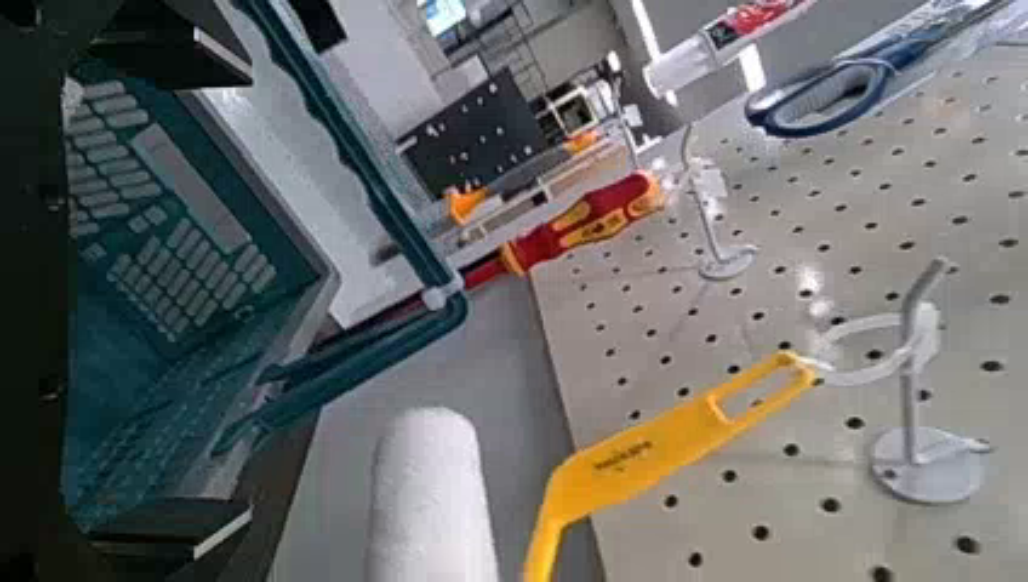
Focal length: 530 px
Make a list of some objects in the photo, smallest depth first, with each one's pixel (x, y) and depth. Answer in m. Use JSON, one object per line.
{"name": "white cylindrical roller", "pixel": [430, 515], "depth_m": 0.169}
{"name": "yellow plastic tool", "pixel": [624, 466], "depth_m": 0.172}
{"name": "blue handled scissors", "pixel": [825, 98], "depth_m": 0.283}
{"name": "teal plastic basket", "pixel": [192, 287], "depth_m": 0.370}

